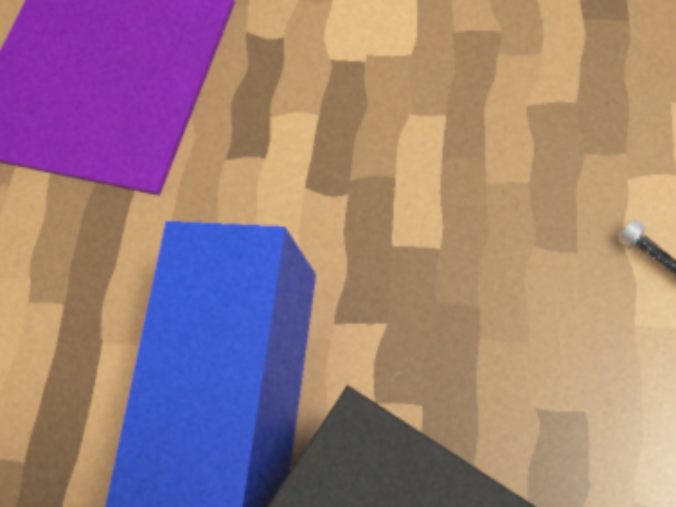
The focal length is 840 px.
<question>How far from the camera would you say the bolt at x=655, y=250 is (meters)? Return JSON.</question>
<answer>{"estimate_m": 0.314}</answer>
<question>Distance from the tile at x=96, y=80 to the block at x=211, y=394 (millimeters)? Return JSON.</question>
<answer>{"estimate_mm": 182}</answer>
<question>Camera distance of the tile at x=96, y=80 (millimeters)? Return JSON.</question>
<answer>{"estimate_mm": 391}</answer>
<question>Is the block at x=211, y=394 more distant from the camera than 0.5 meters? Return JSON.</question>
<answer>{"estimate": false}</answer>
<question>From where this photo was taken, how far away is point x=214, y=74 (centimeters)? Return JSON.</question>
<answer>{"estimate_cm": 38.6}</answer>
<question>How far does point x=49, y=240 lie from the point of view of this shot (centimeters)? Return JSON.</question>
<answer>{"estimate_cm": 37.2}</answer>
